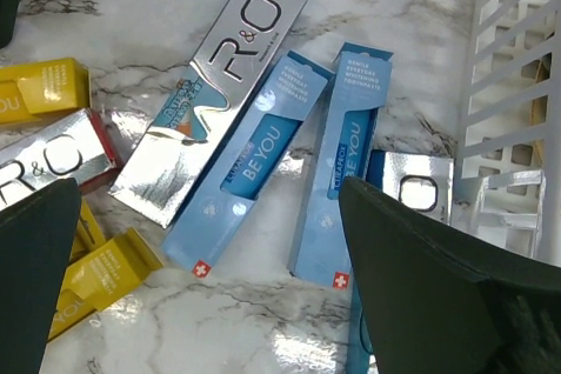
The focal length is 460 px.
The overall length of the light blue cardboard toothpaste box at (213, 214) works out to 167 millimeters.
